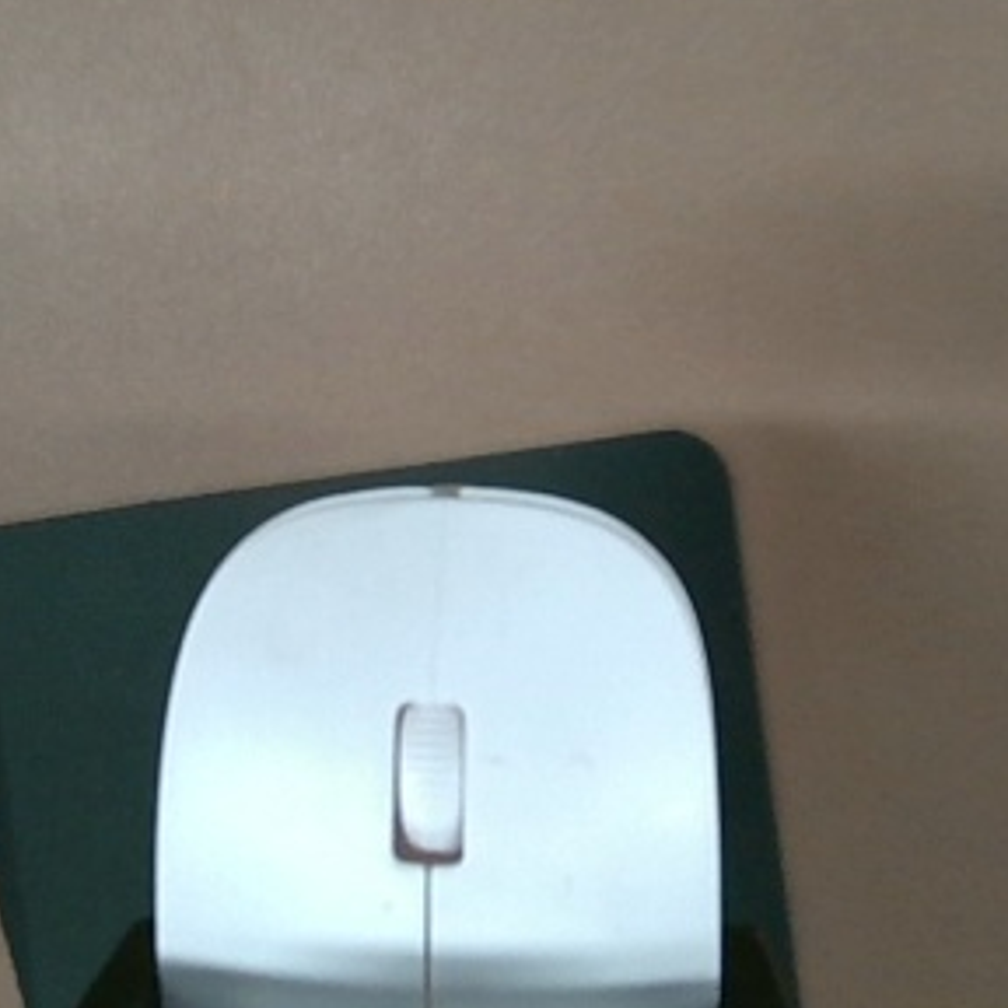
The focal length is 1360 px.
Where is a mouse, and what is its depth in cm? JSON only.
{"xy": [435, 824], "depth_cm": 12.8}
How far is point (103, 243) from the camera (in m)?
0.247
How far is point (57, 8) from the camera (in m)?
0.239
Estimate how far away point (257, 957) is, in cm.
12.9
